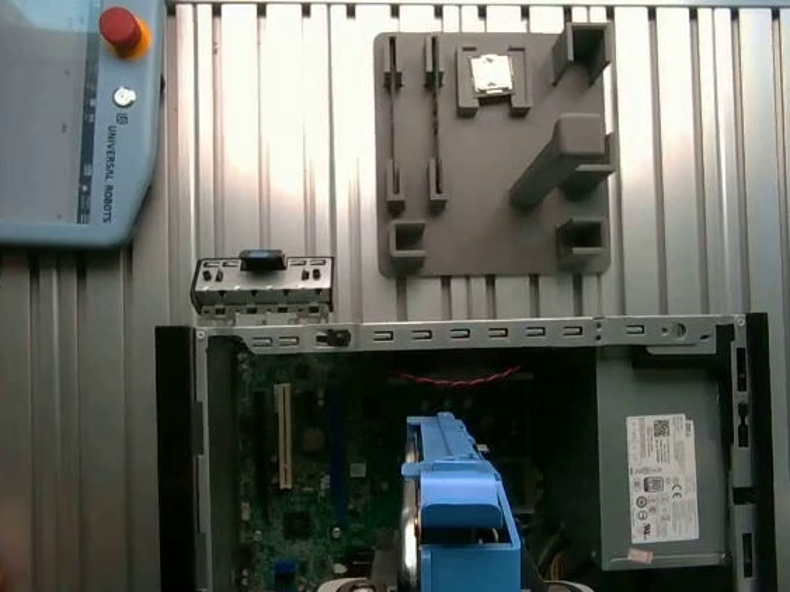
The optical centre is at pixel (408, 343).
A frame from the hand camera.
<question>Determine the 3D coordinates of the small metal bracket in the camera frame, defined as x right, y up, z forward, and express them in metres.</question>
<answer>[-0.094, 0.040, 0.355]</answer>
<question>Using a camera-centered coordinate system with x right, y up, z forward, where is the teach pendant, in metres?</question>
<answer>[-0.301, 0.190, 0.453]</answer>
